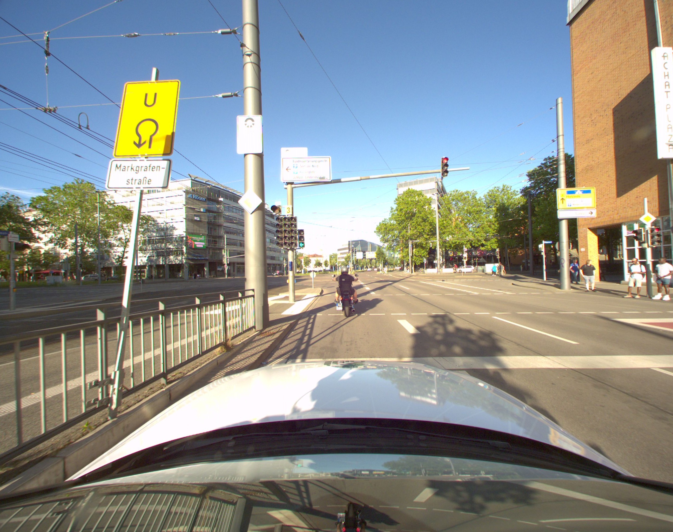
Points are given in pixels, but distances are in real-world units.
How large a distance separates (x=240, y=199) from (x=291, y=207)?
5.46 m

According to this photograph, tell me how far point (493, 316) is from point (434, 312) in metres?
1.68

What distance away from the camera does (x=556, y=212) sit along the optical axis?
1524 cm

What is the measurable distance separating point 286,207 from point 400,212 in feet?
164

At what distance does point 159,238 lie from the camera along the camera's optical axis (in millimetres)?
63807

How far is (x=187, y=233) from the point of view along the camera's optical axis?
202ft

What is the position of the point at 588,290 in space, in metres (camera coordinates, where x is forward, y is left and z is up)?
(14.04, -13.77, -1.45)

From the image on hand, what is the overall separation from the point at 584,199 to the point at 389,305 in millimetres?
14706

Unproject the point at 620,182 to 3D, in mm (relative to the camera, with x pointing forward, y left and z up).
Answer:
(15880, -17594, 5111)

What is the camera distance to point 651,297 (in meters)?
10.9

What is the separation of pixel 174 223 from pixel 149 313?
212 ft

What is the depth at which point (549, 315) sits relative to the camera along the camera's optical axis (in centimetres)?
767

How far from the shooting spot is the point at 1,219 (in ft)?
117

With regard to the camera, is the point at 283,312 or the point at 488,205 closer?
the point at 283,312

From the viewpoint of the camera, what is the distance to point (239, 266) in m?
78.4

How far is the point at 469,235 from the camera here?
5578 centimetres

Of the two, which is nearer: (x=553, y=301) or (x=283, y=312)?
(x=283, y=312)

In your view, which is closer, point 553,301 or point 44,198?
point 553,301

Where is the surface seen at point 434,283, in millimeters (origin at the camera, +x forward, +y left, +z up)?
(22344, -8302, -1622)

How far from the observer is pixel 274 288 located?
19.6 metres

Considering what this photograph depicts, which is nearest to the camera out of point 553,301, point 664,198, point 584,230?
point 553,301

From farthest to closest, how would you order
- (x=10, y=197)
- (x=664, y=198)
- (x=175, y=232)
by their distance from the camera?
(x=175, y=232), (x=10, y=197), (x=664, y=198)

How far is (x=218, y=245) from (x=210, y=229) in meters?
5.62
